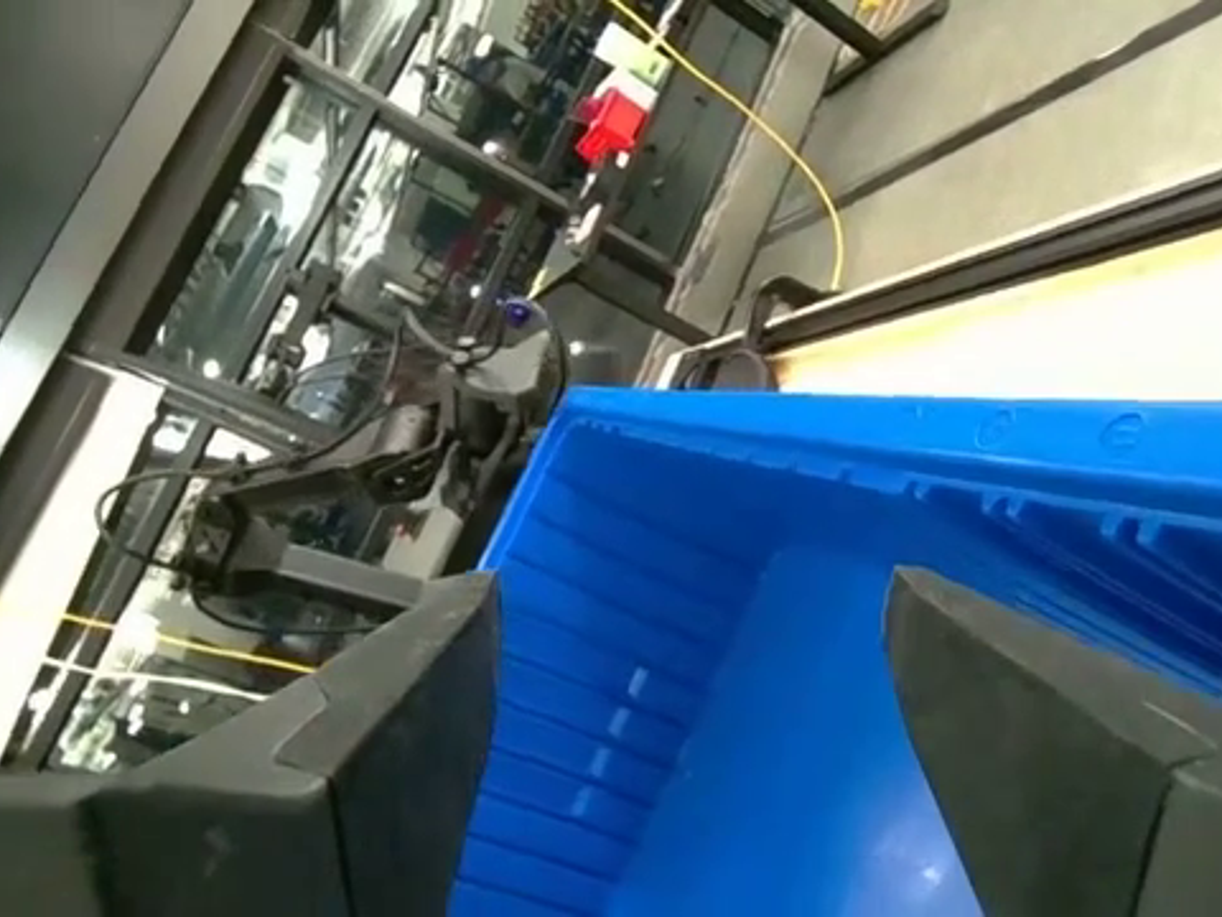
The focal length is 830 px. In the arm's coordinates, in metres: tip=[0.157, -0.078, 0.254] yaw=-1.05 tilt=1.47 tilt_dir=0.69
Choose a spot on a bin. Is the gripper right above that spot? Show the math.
Bin: at (1200, 531)
Where the gripper would land: right of the picture
Gap right in the picture: about 0.035 m (measured parallel to the ground, though from here the point appears left of the landing spot)
Gap up in the picture: about 0.032 m
Picture right, in the arm's axes = (cos(yaw), sin(yaw)) = (cos(-1.05), sin(-1.05)) = (0.498, -0.867)
Picture up, in the arm's axes = (-sin(yaw), cos(yaw)) = (0.867, 0.498)
Move = gap right * picture right + gap up * picture up = 0.035 * (0.498, -0.867) + 0.032 * (0.867, 0.498) = (0.045, -0.014) m
New position = tip + move = (0.157, -0.078) + (0.045, -0.014) = (0.202, -0.092) m
Length of the move = sqrt(0.045^2 + (-0.014)^2) = 0.047 m
Lined up (within 0.02 m)? 0.047 >= 0.02, so no
